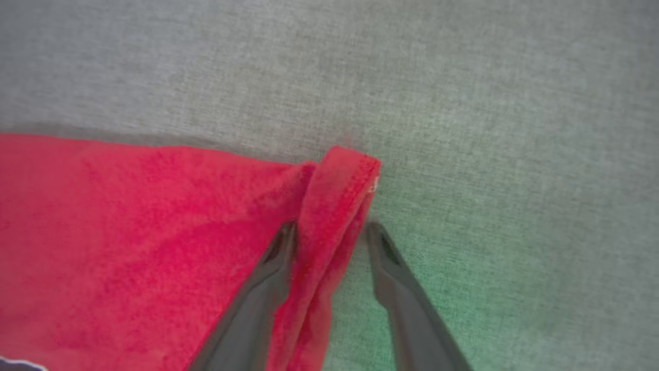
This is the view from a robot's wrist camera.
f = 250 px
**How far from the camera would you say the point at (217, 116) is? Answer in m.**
Roughly 0.103 metres.

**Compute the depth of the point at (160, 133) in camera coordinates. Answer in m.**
Roughly 0.104 metres.

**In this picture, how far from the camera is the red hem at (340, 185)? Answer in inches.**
Roughly 3.7 inches.

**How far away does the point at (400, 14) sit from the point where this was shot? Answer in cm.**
Roughly 10.1 centimetres.

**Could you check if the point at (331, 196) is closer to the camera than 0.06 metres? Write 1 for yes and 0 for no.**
0

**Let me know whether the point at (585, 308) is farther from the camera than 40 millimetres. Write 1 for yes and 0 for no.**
1

